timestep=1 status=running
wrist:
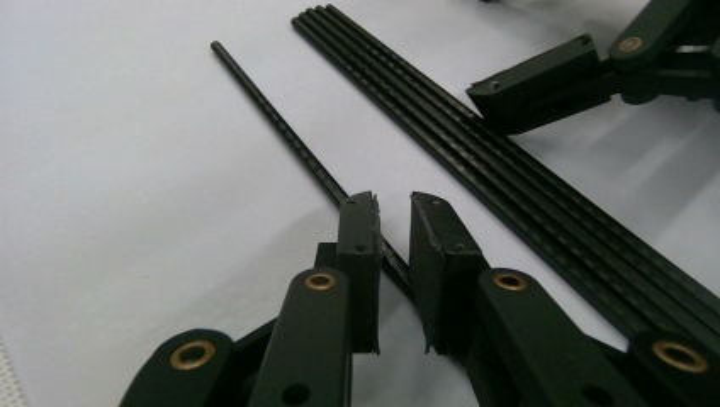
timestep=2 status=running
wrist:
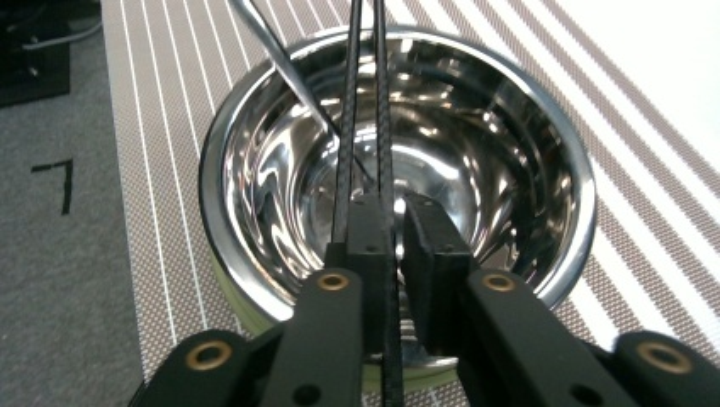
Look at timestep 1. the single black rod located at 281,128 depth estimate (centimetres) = 13.5
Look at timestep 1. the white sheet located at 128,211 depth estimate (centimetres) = 11.5
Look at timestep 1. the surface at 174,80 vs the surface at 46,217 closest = surface at 46,217
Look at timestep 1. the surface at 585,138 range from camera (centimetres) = 14.4
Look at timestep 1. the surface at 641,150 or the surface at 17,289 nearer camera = surface at 17,289
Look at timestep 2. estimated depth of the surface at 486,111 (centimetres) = 16.1
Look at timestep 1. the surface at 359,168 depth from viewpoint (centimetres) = 13.0
